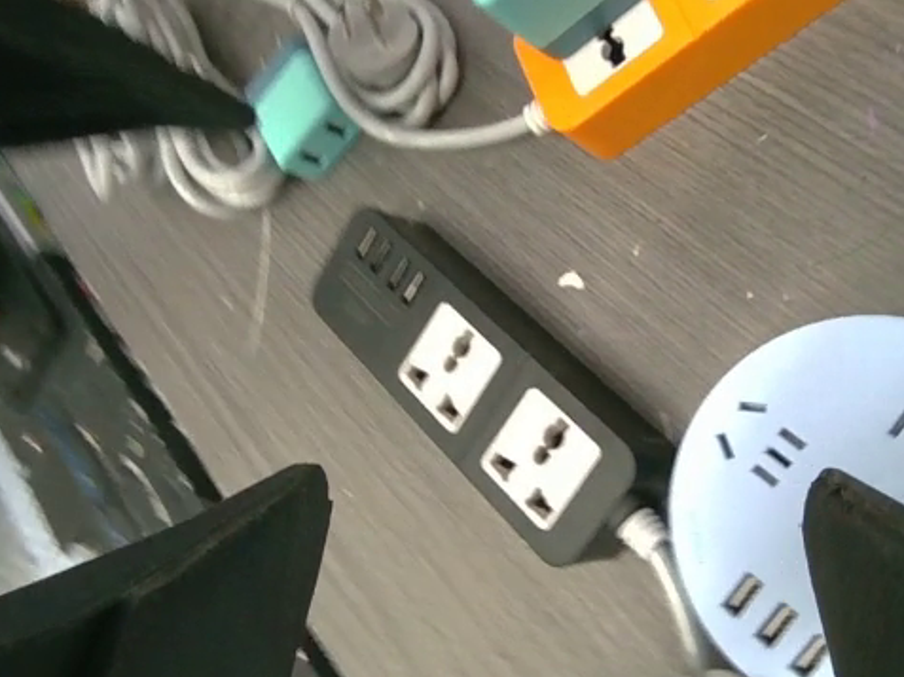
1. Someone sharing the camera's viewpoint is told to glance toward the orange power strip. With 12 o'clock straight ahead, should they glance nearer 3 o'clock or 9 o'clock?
3 o'clock
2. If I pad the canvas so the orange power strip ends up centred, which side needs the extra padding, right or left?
right
